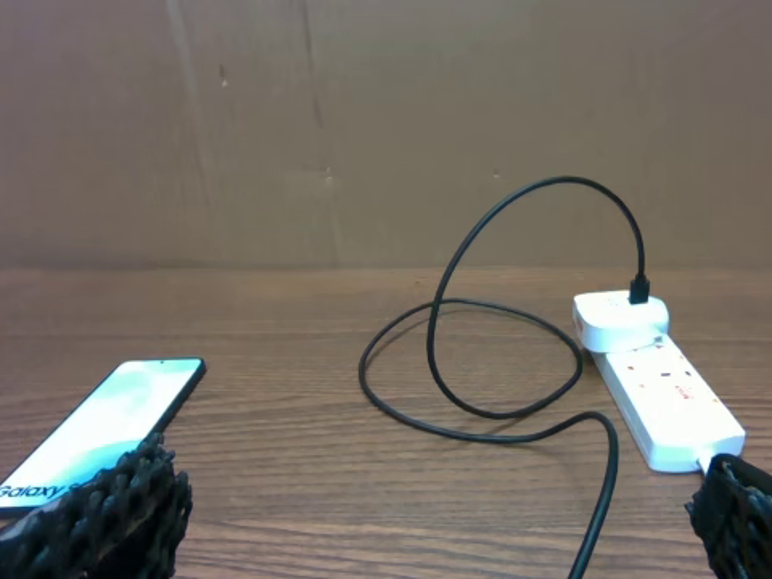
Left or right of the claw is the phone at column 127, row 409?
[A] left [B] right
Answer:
[A] left
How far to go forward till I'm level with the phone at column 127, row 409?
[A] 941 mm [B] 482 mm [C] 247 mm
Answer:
[C] 247 mm
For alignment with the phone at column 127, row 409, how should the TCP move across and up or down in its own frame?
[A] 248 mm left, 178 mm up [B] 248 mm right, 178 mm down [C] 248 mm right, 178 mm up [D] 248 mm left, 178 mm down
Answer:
[D] 248 mm left, 178 mm down
